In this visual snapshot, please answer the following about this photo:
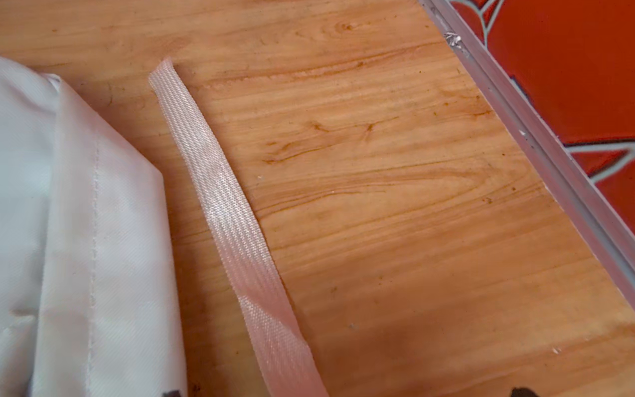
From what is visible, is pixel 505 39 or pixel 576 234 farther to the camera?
pixel 505 39

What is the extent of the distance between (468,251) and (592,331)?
7.4 centimetres

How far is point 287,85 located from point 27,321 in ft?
0.689

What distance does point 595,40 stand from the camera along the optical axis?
9.90 inches

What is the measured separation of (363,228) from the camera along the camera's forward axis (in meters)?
0.206

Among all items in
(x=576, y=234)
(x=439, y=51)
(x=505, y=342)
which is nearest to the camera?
(x=505, y=342)

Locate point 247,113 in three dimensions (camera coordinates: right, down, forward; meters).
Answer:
(-0.051, -0.060, 0.264)

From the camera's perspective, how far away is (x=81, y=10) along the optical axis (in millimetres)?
347

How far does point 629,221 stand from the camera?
0.246m

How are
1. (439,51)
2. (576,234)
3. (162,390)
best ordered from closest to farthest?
(162,390) → (576,234) → (439,51)

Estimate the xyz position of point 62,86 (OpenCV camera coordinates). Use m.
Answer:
(-0.149, -0.061, 0.216)

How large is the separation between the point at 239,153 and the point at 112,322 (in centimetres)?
12.7

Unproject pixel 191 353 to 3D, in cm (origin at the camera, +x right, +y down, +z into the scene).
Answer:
(-6.3, 7.3, 17.2)

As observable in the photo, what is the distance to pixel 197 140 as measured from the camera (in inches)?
9.80

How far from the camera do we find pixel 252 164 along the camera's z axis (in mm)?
236

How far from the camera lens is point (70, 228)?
0.166 metres

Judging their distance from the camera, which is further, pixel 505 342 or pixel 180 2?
pixel 180 2

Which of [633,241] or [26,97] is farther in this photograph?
[633,241]

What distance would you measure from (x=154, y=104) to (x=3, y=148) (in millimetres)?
99

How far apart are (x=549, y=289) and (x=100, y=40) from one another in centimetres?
39.3

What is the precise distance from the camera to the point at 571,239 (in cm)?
19.3

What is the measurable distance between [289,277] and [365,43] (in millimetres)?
217

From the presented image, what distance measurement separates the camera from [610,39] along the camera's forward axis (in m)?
0.240
